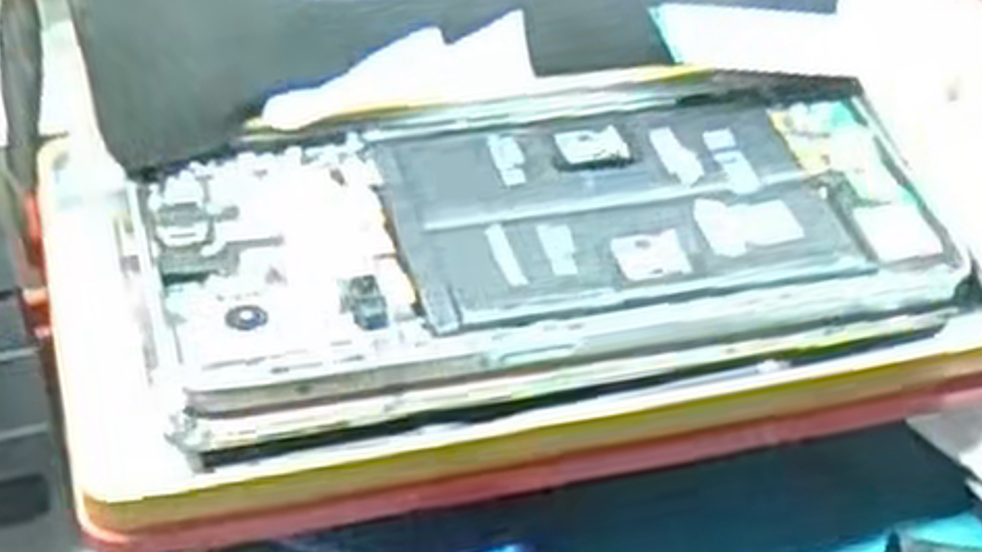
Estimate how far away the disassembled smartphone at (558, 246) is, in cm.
33.3
